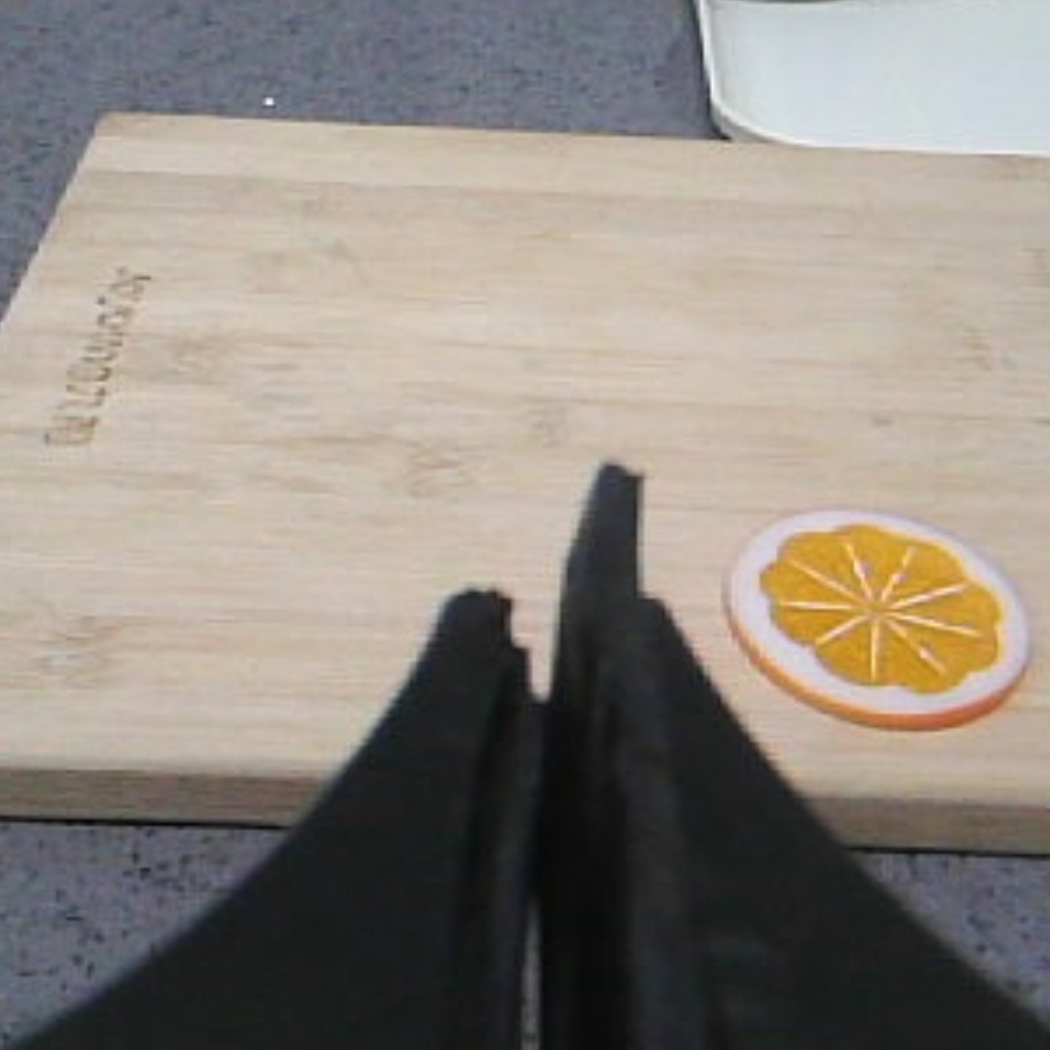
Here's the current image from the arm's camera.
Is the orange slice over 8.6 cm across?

no

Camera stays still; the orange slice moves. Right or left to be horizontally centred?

left

